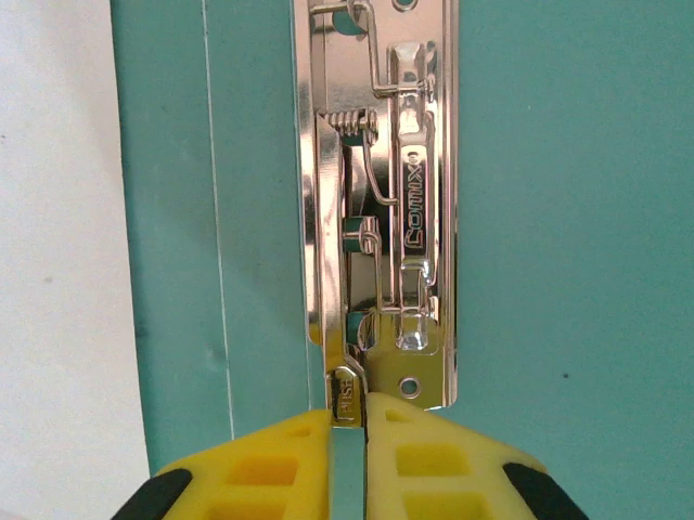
Point x=49, y=371 sits 11 centimeters from the camera.
The estimated depth of the chrome spring clip near x=380, y=217 from the camera is 9 centimeters.
Along the camera's viewing axis, point x=50, y=330 is 11 centimeters out.
The camera sees point x=664, y=157 at a depth of 9 centimeters.
The real-world distance between point x=24, y=189 and the chrome spring clip near x=380, y=217 is approximately 9 centimeters.
distance from point x=50, y=330 to point x=277, y=339 is roughly 6 centimeters
The actual distance between point x=49, y=371 and point x=541, y=41 is close to 14 centimeters.
